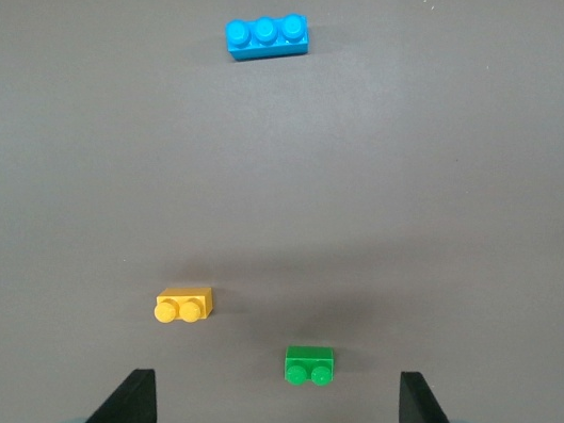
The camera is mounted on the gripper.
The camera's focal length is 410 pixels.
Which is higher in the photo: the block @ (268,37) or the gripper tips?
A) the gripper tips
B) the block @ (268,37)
B)

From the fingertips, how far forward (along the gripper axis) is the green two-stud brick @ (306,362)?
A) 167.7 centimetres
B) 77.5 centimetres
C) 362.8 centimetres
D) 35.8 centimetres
D)

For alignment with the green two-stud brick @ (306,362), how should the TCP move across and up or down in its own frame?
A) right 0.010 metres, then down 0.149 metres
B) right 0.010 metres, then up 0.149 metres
A)

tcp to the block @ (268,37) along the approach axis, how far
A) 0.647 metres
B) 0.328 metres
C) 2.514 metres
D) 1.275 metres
B)

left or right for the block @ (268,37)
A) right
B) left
B)

